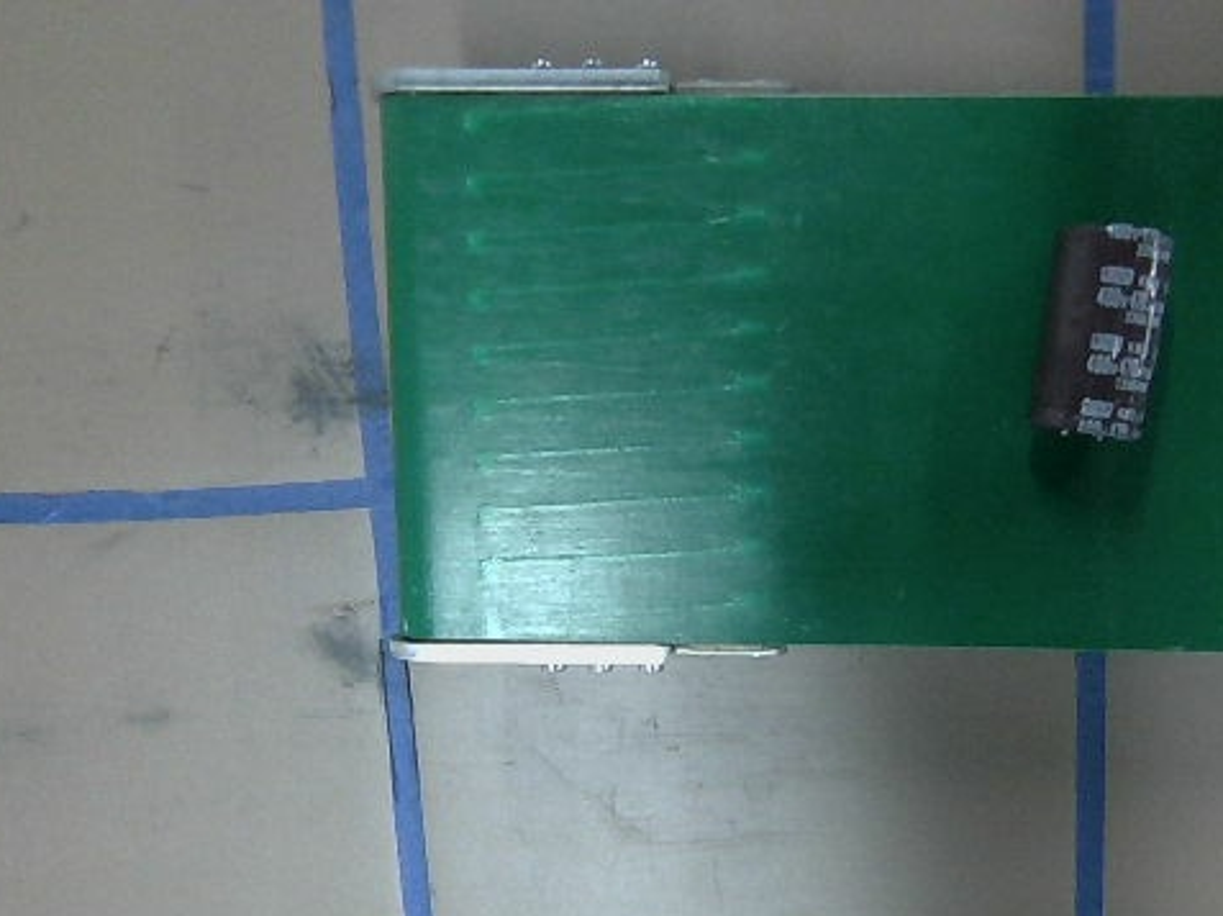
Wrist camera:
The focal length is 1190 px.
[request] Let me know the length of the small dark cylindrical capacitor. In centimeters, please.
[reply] Best guess, 5.4 centimeters.
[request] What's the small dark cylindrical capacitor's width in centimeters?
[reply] 2.8 centimeters, roughly.
